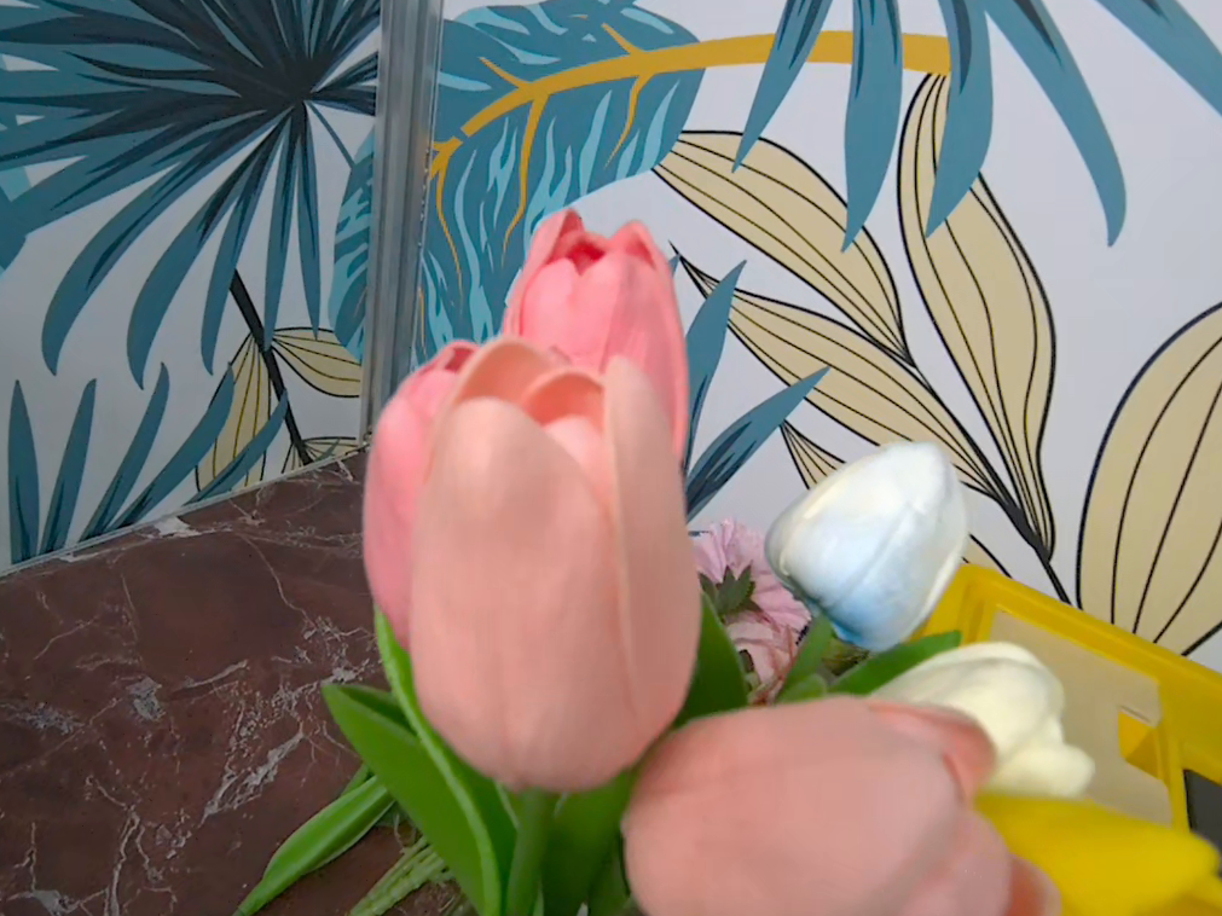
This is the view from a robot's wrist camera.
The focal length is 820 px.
Prompt: Suppose the bloom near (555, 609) were placed in the pink tulip near (595, 302)'s spot. Would it appear smaller in the camera image than it does now?
Response: yes

Prompt: In the camera's image, would moving the white tulip near (869, 539) straight to the left head it toward the pink tulip near (595, 302)?
Response: yes

Prompt: Pushing the bloom away from the white tulip near (869, 539): right or left, camera view?
Response: left

